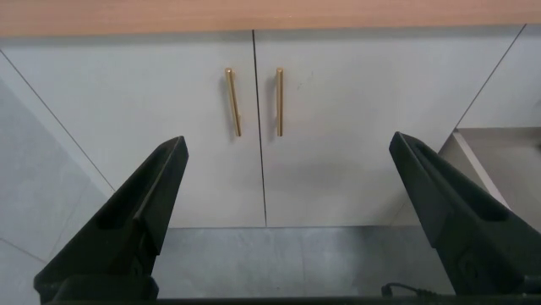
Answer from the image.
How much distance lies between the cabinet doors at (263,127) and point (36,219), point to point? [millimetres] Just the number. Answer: 479
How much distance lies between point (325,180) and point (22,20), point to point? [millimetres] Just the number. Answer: 608
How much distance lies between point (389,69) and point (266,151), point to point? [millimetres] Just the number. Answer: 275
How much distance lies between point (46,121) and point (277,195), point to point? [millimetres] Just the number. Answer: 513
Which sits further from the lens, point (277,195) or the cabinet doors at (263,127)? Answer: point (277,195)
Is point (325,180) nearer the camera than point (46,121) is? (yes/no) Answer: no
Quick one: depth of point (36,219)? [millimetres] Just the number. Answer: 536
